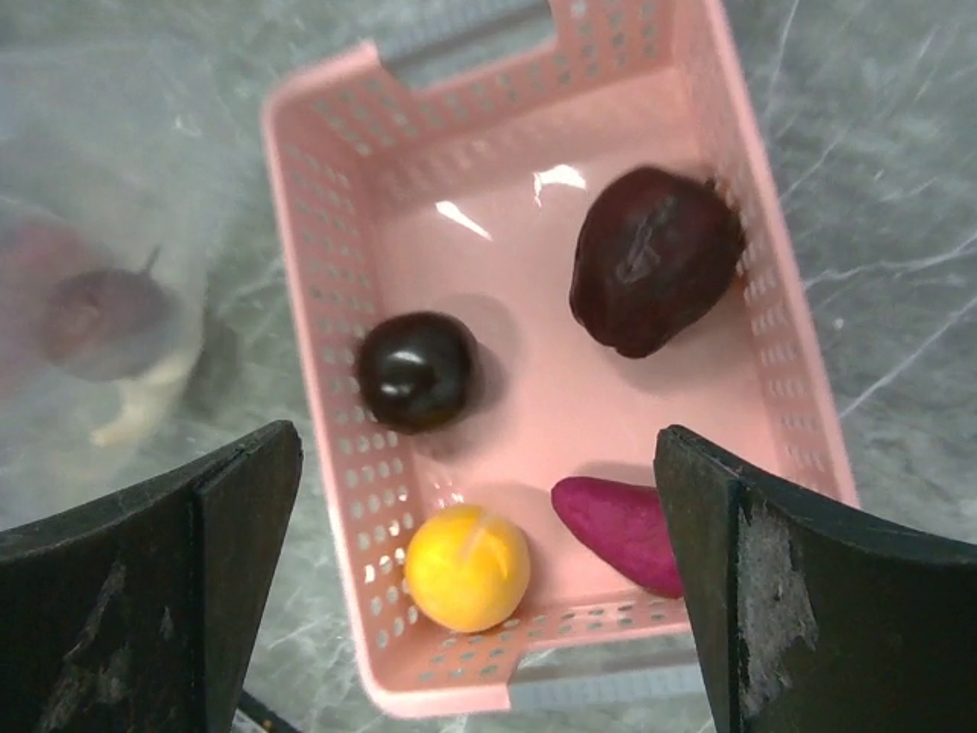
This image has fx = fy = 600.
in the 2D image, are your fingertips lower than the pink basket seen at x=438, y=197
Yes.
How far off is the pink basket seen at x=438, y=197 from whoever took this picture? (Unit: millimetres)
Approximately 349 millimeters.
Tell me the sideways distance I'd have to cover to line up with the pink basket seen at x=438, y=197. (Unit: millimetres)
33 millimeters left.
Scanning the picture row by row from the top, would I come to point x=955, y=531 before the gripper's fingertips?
No.
